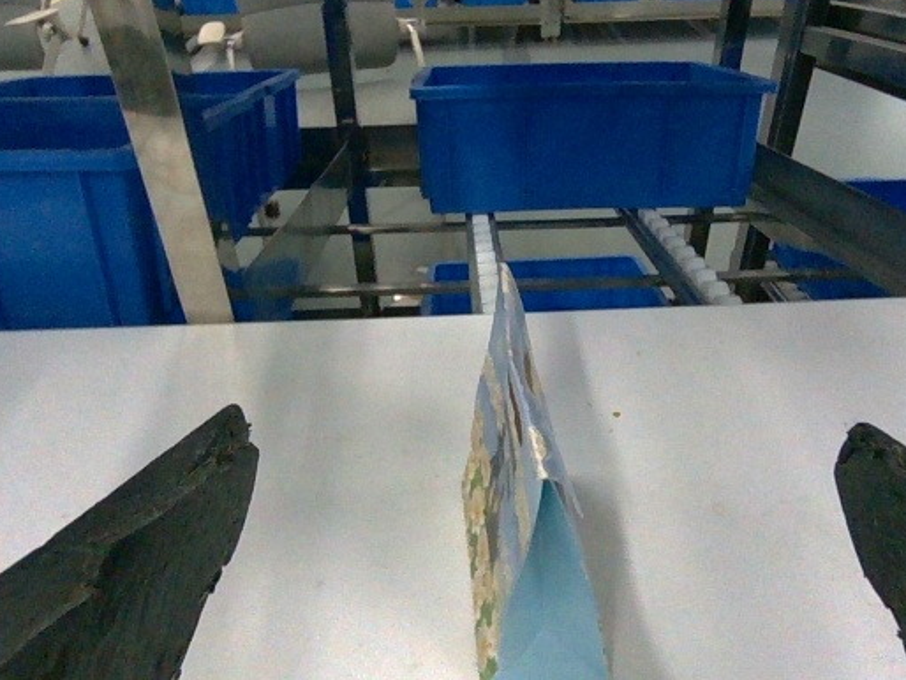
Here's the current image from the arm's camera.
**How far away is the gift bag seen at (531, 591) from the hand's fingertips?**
About 7.5 inches.

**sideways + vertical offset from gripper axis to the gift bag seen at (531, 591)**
Right 0.3 inches, down 6.5 inches.

